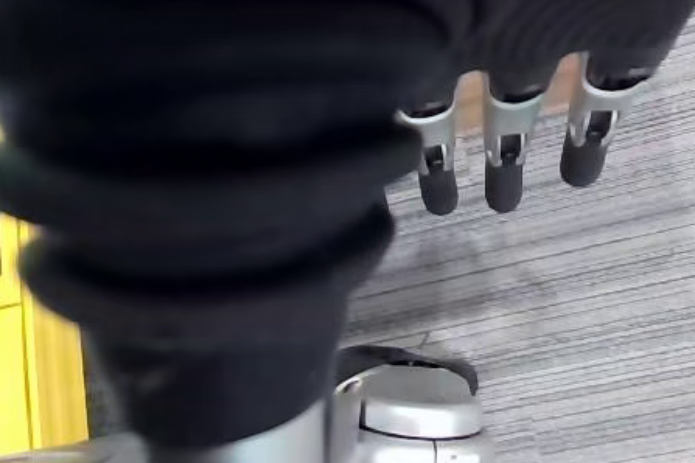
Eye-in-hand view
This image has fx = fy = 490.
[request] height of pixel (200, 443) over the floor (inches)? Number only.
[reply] 22.9
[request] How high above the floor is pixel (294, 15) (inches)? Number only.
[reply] 24.3
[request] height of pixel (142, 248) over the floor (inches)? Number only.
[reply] 23.9
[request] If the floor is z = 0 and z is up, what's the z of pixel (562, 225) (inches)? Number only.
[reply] 0.0
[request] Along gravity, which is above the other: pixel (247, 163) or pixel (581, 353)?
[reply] pixel (247, 163)
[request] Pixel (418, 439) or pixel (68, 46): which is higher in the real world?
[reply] pixel (68, 46)
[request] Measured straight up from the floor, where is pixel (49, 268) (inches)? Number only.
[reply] 23.8
